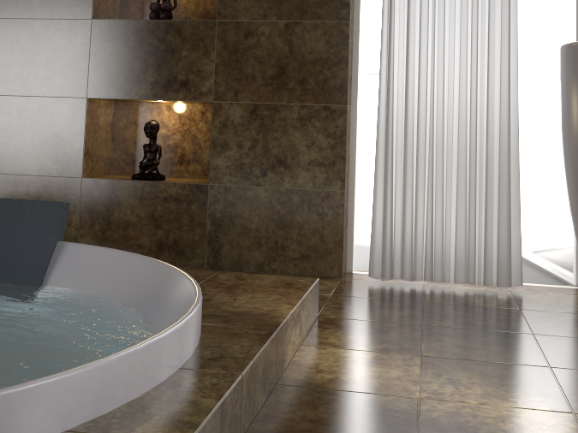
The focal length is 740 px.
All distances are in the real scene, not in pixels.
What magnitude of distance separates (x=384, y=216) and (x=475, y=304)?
19.6 inches

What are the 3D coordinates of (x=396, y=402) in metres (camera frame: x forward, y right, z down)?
(1.76, 0.24, 0.40)

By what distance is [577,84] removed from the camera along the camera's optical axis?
7.24 feet

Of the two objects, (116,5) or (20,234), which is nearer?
(20,234)

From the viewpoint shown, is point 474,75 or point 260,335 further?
point 474,75

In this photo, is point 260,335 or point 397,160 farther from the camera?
point 397,160

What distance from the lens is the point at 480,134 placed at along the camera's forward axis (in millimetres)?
2962

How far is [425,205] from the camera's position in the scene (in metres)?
3.05

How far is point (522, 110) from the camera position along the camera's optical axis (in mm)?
3893

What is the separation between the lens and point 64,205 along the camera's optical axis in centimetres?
252

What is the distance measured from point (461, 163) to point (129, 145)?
5.21 feet

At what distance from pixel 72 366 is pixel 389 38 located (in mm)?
1876

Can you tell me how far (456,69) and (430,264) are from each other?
790 millimetres

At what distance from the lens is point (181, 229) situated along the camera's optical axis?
3276 millimetres

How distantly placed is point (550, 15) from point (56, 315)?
2.61 meters

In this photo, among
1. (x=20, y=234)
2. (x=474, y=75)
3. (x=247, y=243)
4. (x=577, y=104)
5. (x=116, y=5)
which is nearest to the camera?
(x=577, y=104)

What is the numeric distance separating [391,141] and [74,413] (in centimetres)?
201

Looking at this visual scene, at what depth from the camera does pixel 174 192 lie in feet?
10.7

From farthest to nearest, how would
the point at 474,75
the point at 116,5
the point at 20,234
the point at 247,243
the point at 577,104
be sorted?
the point at 116,5 > the point at 247,243 > the point at 474,75 > the point at 20,234 > the point at 577,104

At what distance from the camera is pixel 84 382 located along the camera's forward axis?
1.25 metres

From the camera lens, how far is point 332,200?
314cm

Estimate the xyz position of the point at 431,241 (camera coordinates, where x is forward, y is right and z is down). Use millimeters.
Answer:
(3014, 565, 94)

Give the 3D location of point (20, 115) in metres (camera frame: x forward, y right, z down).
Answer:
(3.37, -1.23, -0.46)
